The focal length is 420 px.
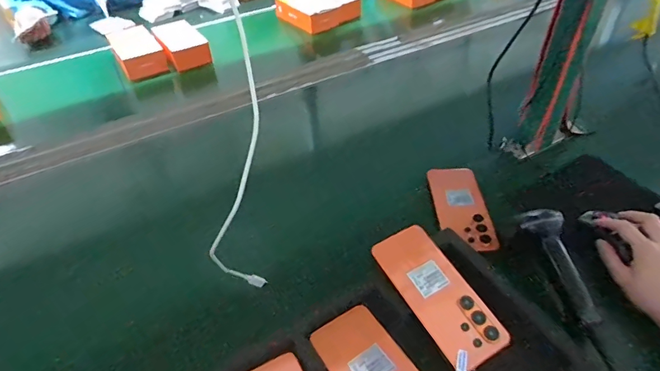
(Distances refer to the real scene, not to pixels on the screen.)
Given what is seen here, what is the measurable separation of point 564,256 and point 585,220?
0.12 meters

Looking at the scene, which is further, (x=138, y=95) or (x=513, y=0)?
(x=513, y=0)

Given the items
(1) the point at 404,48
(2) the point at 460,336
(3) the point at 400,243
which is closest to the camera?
(2) the point at 460,336

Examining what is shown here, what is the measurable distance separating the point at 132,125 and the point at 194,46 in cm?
25.3

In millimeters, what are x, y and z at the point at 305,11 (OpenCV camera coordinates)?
(-68, -484, 1169)

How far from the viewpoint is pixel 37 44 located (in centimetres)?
121.2

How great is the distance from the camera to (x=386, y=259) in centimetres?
50.6

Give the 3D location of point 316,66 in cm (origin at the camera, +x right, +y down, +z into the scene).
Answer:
(-3.3, -30.2, 106.2)

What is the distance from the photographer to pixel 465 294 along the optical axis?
1.586ft

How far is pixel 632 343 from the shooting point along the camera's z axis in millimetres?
459

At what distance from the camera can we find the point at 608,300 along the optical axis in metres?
0.49

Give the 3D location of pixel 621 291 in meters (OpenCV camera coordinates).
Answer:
(0.351, 0.128, 0.506)

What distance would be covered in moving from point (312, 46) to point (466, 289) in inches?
37.00

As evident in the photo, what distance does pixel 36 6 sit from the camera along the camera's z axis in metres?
1.28

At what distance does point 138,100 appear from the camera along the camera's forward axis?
1048 mm

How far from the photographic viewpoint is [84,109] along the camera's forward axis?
1.02m

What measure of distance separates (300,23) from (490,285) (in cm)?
94.3

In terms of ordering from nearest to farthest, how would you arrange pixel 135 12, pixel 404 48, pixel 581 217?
pixel 581 217 → pixel 404 48 → pixel 135 12

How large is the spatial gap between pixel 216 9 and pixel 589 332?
132.5 cm

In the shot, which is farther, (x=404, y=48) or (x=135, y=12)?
(x=135, y=12)

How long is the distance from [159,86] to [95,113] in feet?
0.54

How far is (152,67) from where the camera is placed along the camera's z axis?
3.417 feet

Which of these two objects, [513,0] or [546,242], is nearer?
[546,242]
